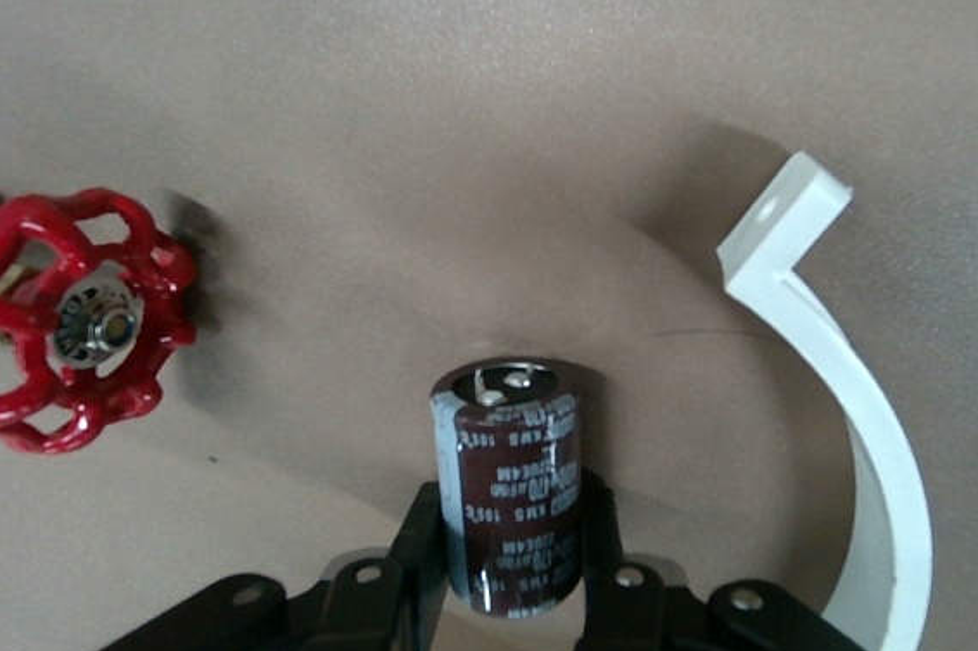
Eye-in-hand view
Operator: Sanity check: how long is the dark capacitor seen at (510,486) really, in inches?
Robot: Best guess, 2.1 in.
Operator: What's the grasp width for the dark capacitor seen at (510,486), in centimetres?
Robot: Around 2.9 cm across.
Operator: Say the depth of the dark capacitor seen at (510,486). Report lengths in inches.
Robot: I'd estimate 5.1 in.
